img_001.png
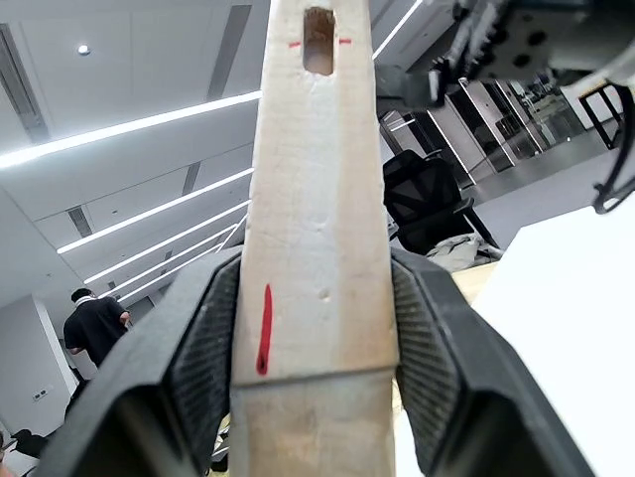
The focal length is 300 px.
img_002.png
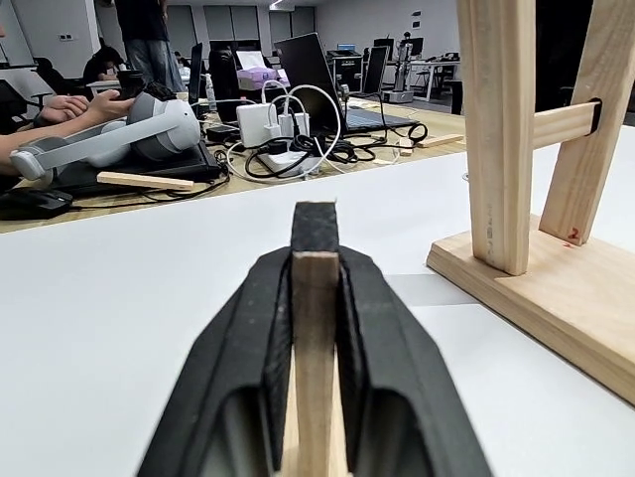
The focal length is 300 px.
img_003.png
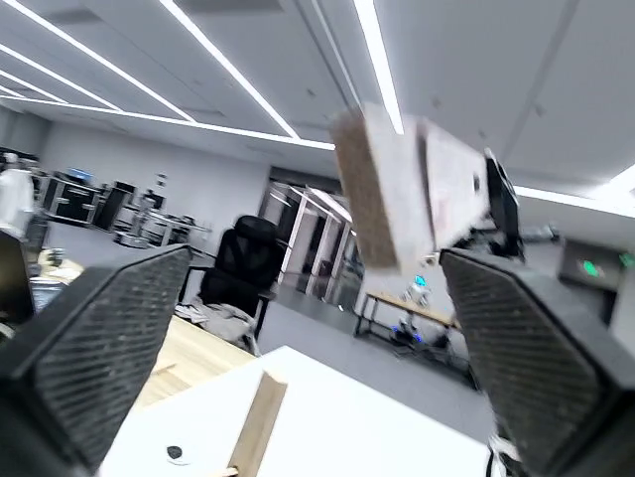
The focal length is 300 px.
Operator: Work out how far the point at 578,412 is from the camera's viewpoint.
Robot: Approximately 4.8 cm
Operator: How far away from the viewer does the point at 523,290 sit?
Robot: Approximately 6.2 cm
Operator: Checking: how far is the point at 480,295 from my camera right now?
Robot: Approximately 7.5 cm
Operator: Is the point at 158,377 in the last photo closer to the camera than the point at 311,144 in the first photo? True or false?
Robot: False
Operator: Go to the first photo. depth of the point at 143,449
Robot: Approximately 5.4 cm
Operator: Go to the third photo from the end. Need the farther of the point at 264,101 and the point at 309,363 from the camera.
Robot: The point at 264,101
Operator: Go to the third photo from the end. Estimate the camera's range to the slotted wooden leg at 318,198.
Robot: Approximately 8.4 cm
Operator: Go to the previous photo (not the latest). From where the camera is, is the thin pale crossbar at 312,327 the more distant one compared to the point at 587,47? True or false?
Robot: False
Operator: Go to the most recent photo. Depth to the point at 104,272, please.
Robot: Approximately 6.3 cm
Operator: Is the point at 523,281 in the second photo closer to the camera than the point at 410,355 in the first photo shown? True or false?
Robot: False
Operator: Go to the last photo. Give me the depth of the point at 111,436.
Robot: Approximately 6.5 cm
